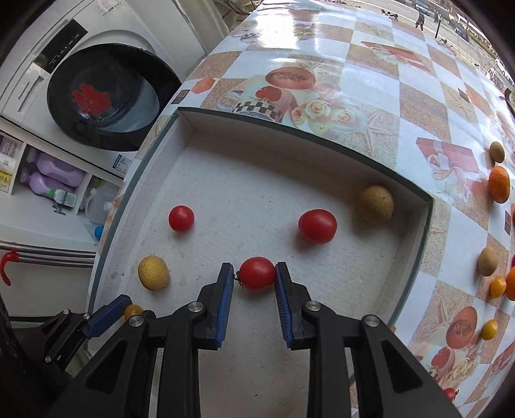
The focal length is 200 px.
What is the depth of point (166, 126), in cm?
14.5
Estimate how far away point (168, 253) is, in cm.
15.4
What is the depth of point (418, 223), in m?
0.093
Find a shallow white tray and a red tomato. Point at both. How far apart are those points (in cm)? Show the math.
Shallow white tray: pixel (247, 179), depth: about 14.9 cm
Red tomato: pixel (317, 224), depth: about 11.1 cm
Gap across the image: about 5.3 cm
Depth gap = 14.9 - 11.1 = 3.8 cm
Straight-line distance = sqrt(gap across the image^2 + depth gap^2) = sqrt(5.3^2 + 3.8^2) = 6.5 cm
